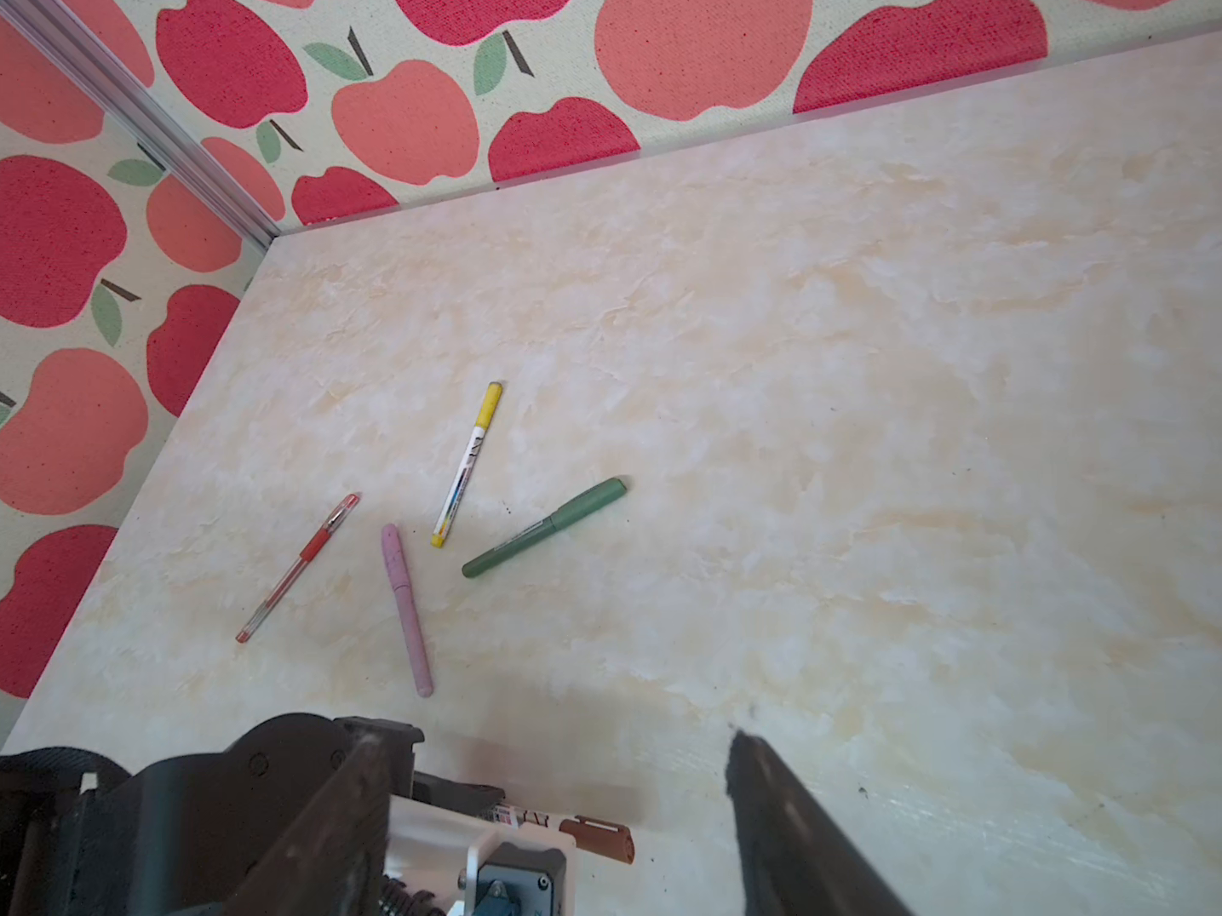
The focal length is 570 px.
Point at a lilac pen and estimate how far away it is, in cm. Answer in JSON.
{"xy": [387, 536], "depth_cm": 47.4}
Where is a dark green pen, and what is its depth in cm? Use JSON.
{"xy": [609, 490], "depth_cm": 40.8}
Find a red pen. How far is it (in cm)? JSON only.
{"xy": [336, 518], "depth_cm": 51.7}
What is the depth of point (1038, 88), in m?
0.422
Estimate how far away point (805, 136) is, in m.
0.495
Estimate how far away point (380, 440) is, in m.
0.546
